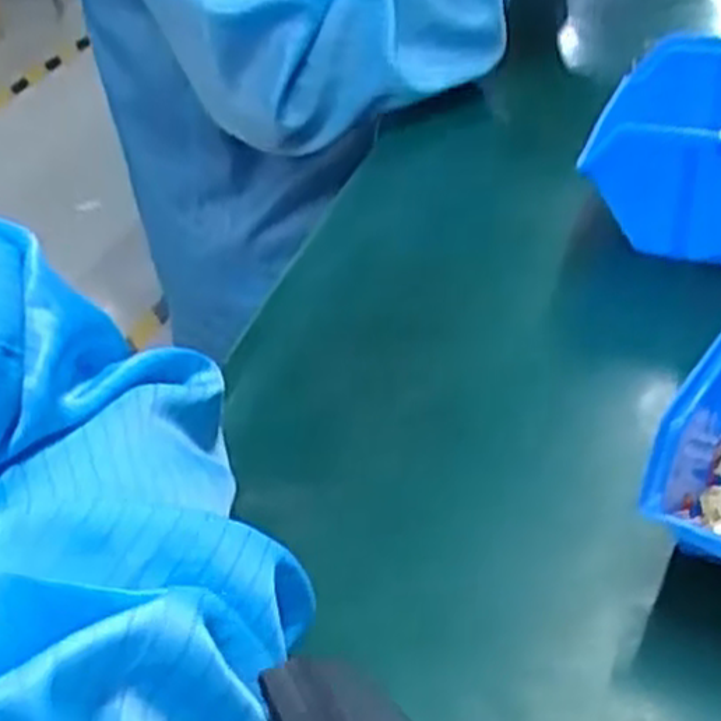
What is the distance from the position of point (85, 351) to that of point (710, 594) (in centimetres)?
20.5

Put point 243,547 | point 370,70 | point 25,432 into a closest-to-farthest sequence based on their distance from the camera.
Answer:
point 243,547 < point 25,432 < point 370,70

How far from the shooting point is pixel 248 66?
1.887 feet

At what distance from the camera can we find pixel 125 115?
2.550 ft

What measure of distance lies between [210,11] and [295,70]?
0.051 m

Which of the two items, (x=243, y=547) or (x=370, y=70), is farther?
(x=370, y=70)

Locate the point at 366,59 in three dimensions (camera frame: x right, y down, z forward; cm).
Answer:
(0.5, -15.6, 56.5)

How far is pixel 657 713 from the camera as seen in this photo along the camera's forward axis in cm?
28.9

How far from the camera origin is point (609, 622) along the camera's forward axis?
318mm

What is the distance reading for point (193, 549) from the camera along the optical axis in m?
0.223

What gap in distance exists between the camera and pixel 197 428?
32.9 cm

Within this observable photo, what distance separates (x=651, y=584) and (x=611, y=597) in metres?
0.014

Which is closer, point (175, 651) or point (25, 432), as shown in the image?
point (175, 651)

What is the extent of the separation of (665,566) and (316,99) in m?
0.336

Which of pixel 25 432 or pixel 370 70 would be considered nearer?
pixel 25 432

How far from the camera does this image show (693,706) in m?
0.290

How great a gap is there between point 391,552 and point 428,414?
7.3 cm

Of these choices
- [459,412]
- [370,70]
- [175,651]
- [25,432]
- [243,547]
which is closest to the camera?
[175,651]

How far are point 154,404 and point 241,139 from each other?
368 mm

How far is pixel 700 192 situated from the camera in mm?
435

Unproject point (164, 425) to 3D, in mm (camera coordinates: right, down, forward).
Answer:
(-55, 20, 304)

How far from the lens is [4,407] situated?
0.252m

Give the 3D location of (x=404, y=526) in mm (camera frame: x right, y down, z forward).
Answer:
(16, 60, 368)
